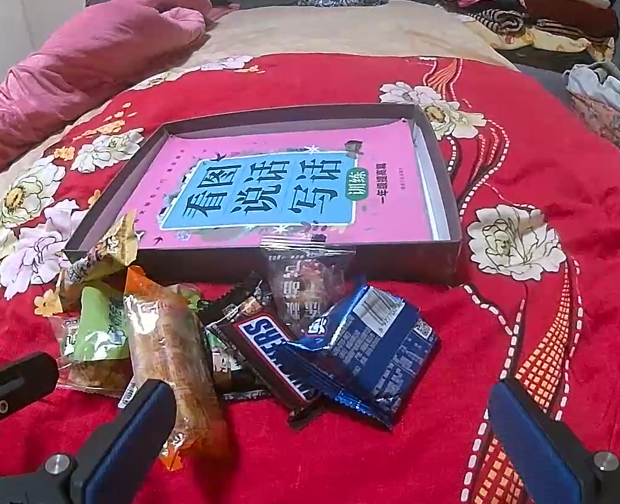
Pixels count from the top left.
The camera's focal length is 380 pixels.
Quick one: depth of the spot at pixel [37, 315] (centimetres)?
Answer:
It's roughly 24 centimetres from the lens.
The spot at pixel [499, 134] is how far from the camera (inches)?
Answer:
I'd say 14 inches.
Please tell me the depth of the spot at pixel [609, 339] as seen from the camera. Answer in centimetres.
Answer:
Depth: 18 centimetres.
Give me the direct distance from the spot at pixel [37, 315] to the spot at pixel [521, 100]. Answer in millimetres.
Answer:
Estimated: 623 millimetres.
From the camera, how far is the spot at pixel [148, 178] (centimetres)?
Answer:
Maybe 37 centimetres.
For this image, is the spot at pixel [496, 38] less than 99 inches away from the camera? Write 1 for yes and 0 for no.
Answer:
1
